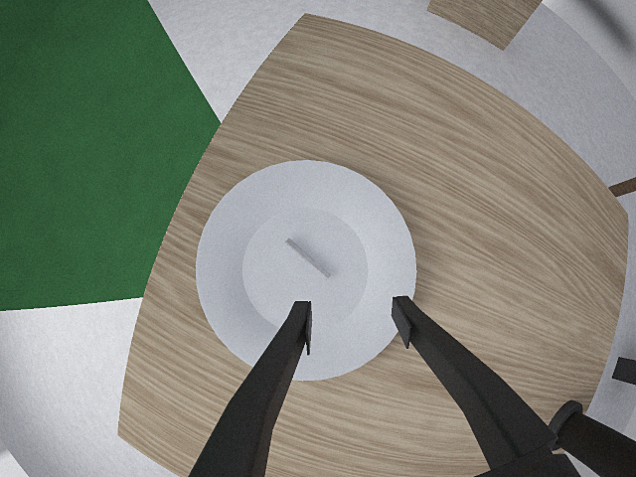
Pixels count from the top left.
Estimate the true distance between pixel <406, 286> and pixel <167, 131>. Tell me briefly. Around 700 millimeters.
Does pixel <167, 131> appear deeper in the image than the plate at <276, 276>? Yep
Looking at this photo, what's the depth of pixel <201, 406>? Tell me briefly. Estimated at 213 millimeters.
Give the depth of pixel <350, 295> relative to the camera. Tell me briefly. Around 226 millimeters.
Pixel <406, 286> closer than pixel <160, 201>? Yep
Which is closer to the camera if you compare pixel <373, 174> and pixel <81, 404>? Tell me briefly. That's pixel <373, 174>.
